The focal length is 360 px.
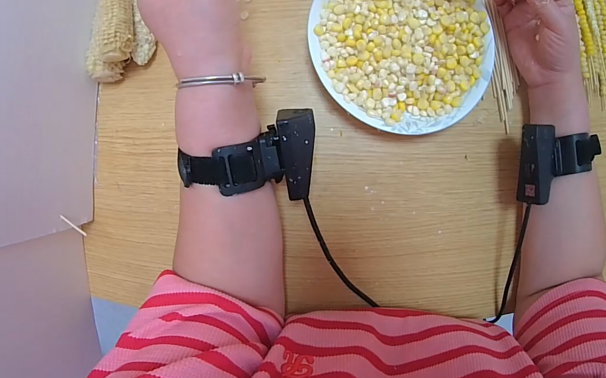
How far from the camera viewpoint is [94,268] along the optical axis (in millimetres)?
377

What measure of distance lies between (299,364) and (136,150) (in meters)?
0.27

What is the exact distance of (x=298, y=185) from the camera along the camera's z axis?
28.7 centimetres

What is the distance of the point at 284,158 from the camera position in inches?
10.76

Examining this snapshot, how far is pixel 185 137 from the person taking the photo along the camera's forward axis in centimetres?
24.2

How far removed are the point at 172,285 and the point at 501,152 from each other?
33.2 cm

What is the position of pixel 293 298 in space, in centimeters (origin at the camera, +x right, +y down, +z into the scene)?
(-0.7, 11.6, 36.2)

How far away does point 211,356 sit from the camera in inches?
7.94

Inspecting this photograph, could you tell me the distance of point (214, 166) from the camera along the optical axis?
0.24 metres

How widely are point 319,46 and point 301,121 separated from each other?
86 mm

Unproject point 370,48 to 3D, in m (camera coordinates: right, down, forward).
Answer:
(0.063, -0.121, 0.294)

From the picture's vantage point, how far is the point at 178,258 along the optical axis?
0.28 metres

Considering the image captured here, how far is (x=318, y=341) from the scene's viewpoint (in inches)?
10.63

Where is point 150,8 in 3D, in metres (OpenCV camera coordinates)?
(-0.103, -0.123, 0.204)

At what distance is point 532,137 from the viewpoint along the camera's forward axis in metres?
0.26

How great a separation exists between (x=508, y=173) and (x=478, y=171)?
3.7 cm

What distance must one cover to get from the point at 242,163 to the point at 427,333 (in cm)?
21.6
